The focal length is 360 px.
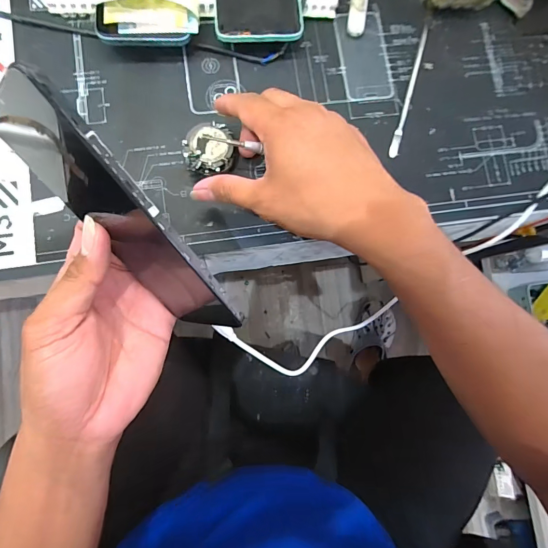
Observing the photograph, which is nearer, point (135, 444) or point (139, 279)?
point (139, 279)

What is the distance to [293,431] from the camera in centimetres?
49.5

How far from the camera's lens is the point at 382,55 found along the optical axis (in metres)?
0.345

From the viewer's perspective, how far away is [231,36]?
1.028 ft

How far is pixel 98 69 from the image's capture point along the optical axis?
321mm

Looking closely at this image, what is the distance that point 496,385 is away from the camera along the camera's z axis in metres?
0.240

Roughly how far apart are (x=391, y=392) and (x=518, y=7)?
54.0 centimetres

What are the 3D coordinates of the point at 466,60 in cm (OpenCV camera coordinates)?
(18.6, -20.7, 35.2)

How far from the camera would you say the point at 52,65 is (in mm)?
312

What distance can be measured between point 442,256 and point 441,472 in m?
0.435

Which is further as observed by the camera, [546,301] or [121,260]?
[546,301]

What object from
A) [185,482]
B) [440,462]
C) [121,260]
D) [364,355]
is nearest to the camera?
[121,260]

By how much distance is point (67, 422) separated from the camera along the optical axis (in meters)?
0.205

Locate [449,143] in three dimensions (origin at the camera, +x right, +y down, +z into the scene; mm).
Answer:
(166, -123, 343)

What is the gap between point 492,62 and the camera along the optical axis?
35.4cm

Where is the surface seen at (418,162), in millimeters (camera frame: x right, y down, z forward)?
(135, -104, 337)

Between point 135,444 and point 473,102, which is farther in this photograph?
point 135,444

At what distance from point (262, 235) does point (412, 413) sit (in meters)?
0.446

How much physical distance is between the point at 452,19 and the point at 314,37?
0.136 meters

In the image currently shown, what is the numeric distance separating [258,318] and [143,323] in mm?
846

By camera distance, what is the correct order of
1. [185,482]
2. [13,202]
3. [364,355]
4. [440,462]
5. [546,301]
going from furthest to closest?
1. [364,355]
2. [546,301]
3. [440,462]
4. [185,482]
5. [13,202]

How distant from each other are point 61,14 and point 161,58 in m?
0.089

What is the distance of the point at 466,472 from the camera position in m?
0.507
